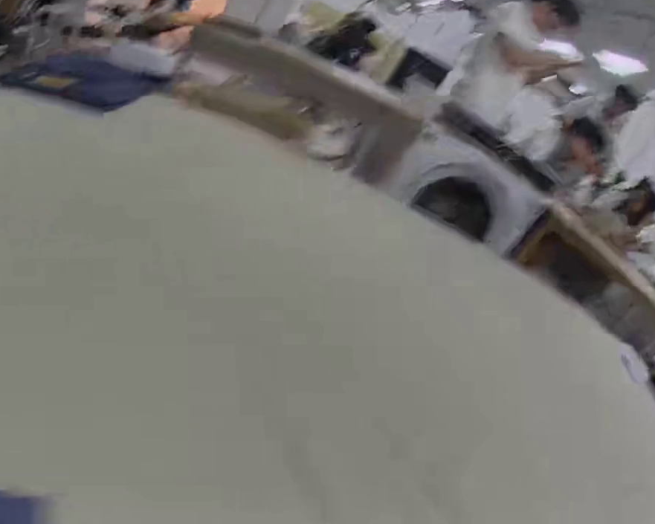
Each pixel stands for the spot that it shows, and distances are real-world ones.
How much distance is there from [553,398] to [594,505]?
7.72 inches

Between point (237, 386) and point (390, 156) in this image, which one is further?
point (390, 156)

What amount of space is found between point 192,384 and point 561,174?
2601mm

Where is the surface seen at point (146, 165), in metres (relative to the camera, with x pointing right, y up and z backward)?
(-0.252, 0.150, -0.572)

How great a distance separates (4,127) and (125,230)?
0.325 metres

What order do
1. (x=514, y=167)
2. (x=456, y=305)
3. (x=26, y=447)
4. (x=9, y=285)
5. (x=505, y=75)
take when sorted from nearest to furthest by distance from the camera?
(x=26, y=447) < (x=9, y=285) < (x=456, y=305) < (x=514, y=167) < (x=505, y=75)

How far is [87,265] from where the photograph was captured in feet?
1.161

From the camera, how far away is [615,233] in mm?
2045

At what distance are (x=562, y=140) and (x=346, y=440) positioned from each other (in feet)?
8.211

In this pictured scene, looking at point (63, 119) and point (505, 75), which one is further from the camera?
point (505, 75)

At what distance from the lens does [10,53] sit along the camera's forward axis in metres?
2.764

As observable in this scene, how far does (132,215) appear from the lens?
17.75 inches

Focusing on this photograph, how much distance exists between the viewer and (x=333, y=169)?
3.297ft

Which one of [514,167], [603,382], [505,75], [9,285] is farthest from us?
[505,75]

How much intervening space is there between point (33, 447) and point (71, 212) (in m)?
0.281

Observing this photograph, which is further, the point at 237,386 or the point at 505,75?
the point at 505,75

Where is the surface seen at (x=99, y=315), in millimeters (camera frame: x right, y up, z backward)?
(-187, -36, -316)

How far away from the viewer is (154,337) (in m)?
0.326

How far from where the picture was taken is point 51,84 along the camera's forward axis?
0.643 metres

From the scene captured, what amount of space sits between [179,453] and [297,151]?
0.833 meters

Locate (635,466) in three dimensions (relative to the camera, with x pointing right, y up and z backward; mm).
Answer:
(609, -337, -614)

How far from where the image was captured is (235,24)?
149.0 cm

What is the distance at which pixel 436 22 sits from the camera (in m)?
6.821
